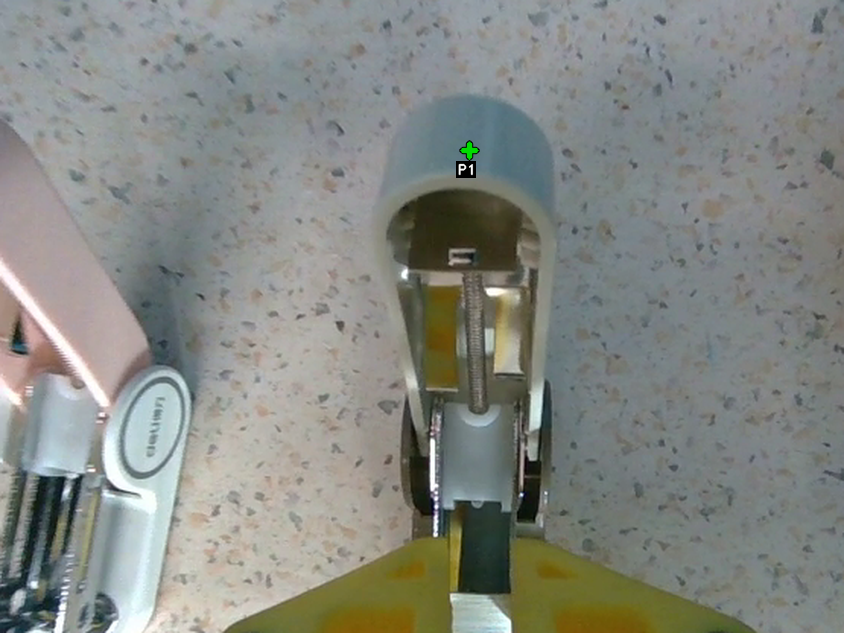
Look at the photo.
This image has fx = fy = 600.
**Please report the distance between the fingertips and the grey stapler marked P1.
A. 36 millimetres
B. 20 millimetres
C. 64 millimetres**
C.

